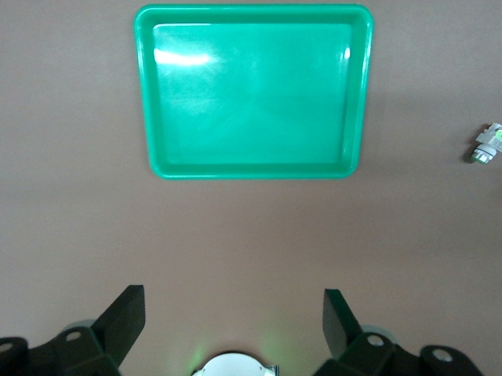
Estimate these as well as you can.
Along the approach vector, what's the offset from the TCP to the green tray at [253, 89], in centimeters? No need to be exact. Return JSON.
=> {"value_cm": 33}
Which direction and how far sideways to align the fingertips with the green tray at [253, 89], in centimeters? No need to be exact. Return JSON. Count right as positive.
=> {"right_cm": 1}
